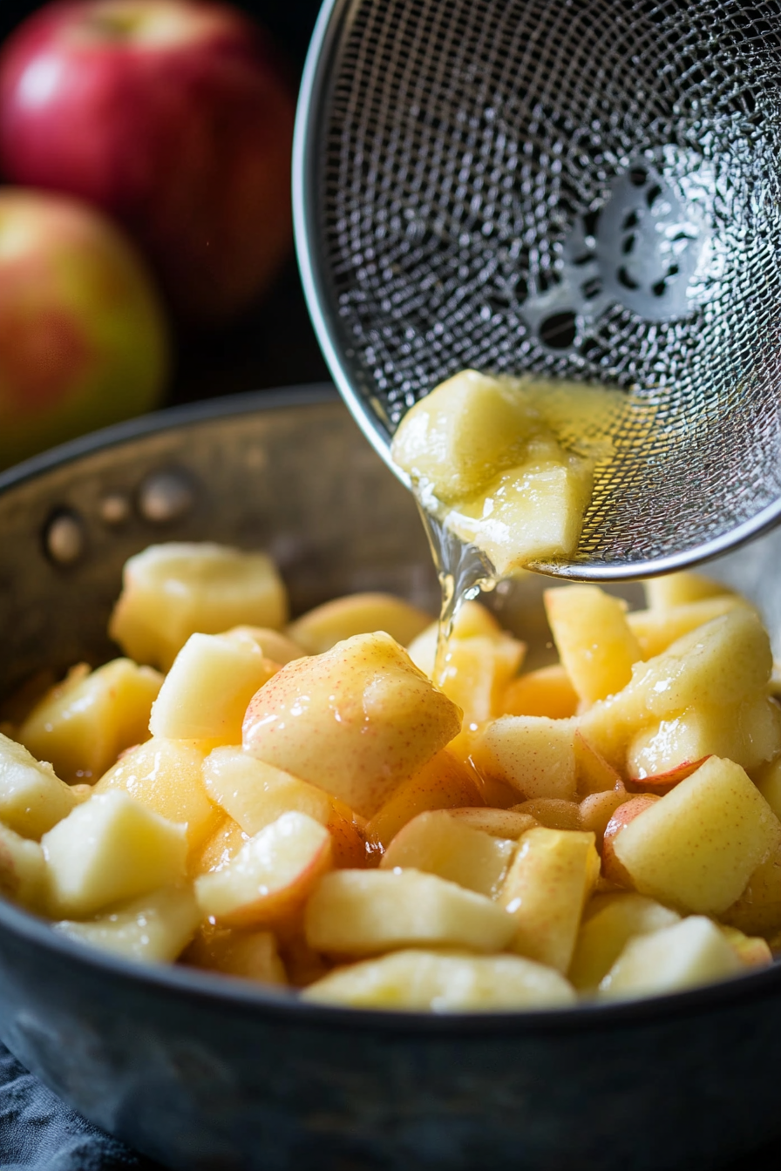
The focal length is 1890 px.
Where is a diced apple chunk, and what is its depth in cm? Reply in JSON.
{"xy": [443, 983], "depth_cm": 32.7}
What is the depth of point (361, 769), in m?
0.38
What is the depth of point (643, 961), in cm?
34.4
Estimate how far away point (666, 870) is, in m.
0.37
